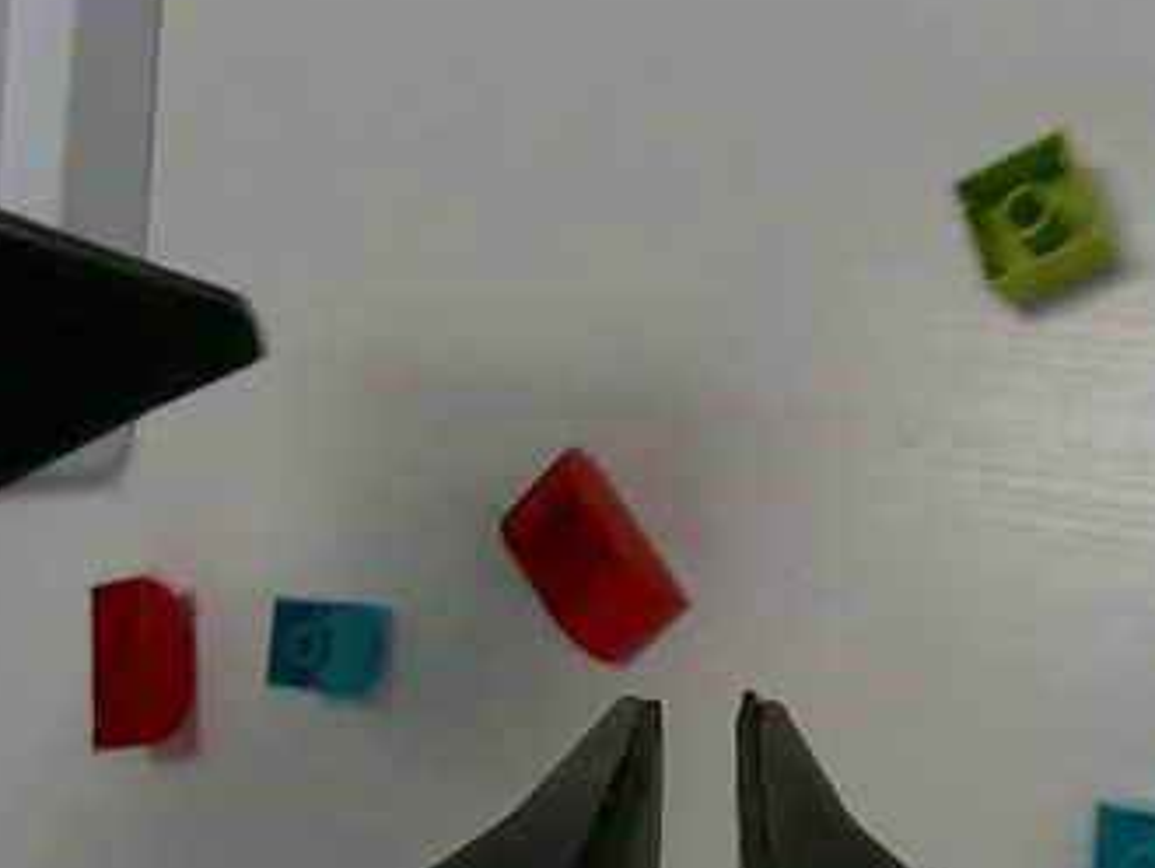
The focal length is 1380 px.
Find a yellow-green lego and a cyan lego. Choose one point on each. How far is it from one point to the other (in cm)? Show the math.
Yellow-green lego: pixel (1030, 208), depth ~ 35.5 cm
Cyan lego: pixel (330, 645), depth ~ 45.7 cm
Gap across the image ~ 24.4 cm
Depth gap = 45.7 - 35.5 = 10.2 cm
Total distance = sqrt(gap across the image**2 + depth gap**2) = sqrt(24.4**2 + 10.2**2) = 26.4 cm
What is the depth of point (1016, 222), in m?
0.357
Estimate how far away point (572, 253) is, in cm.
44.6
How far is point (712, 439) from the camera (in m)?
0.415
